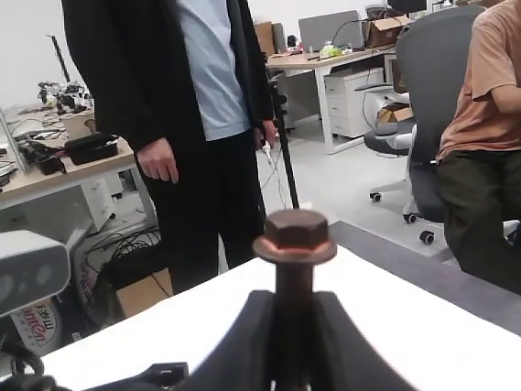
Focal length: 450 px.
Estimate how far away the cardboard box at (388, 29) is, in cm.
323.7
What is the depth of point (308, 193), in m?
2.832
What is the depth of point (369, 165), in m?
3.101
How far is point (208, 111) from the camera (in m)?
1.160
